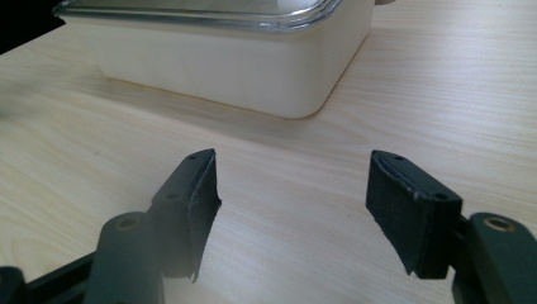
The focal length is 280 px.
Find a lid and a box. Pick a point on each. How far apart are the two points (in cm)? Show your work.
Lid: at (264, 15), depth ≈ 16.4 cm
Box: at (256, 55), depth ≈ 18.5 cm
Offset across the image ≈ 1.7 cm
Depth offset = 18.5 - 16.4 = 2.1 cm
Total distance = √(offset across the image² + depth offset²) = √(1.7² + 2.1²) = 2.7 cm
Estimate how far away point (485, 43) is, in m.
0.254
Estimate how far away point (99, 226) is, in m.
0.183
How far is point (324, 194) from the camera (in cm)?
17.1
